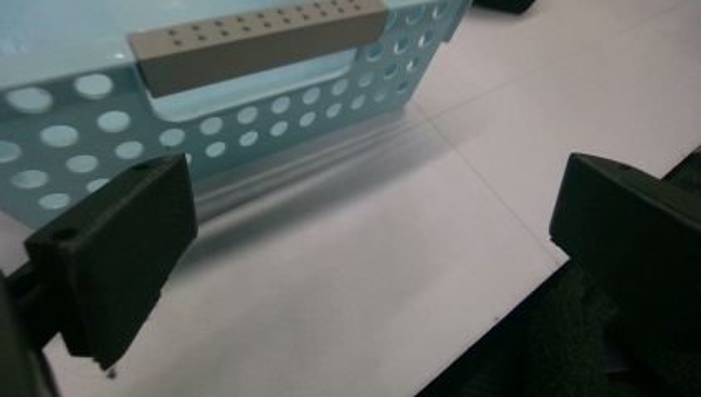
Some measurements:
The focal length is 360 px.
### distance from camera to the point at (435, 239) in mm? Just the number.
177

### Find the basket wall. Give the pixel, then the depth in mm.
(248, 124), 153 millimeters

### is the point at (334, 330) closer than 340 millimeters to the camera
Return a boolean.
True

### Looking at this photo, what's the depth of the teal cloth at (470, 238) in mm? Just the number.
Can't see any teal cloth.

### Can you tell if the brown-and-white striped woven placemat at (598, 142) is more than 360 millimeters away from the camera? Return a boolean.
No brown-and-white striped woven placemat in this image.

